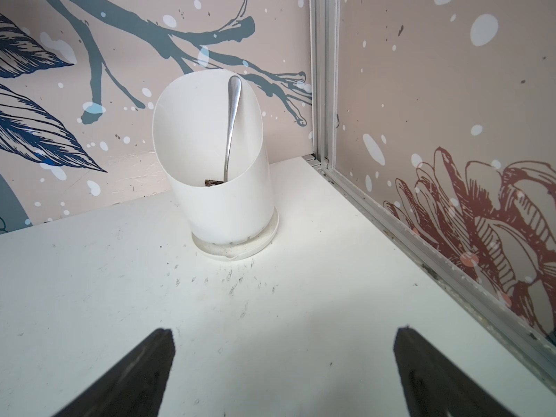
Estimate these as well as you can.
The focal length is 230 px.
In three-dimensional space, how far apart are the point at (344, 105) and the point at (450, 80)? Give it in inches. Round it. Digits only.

8

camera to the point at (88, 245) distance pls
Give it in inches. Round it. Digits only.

13

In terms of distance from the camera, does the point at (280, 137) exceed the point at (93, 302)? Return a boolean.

True

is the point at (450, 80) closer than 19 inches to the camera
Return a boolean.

True

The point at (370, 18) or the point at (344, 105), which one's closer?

point at (370, 18)

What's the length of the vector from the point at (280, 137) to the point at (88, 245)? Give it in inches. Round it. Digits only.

16

